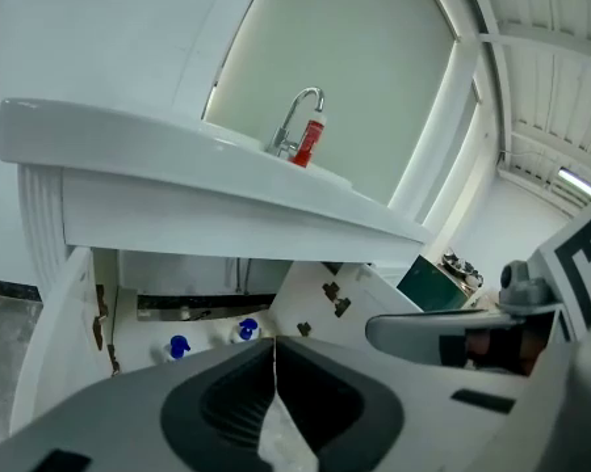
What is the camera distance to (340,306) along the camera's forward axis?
534 mm

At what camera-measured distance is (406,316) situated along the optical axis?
0.115 m

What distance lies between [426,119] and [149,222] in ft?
6.507

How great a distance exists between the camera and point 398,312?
0.413m

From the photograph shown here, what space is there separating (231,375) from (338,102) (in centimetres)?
111.7

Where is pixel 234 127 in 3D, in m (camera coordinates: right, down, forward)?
(-0.229, -0.423, 0.690)

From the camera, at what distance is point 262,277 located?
979 millimetres

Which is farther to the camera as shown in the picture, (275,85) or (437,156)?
(437,156)

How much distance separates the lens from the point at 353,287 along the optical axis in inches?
20.21

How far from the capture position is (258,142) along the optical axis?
2.203 ft

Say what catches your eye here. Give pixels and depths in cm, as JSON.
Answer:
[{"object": "tap", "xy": [281, 137], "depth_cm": 62.4}, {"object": "red bottle", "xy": [309, 144], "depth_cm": 67.8}]

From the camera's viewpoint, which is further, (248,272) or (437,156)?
(437,156)

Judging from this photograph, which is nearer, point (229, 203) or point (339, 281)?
point (229, 203)

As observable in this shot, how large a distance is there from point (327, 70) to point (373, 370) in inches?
42.43

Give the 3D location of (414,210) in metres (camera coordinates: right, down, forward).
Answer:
(1.082, -0.235, 1.679)

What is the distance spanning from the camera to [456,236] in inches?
115.73

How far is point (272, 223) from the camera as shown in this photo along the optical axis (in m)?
0.261

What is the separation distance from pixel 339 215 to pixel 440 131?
5.954 feet
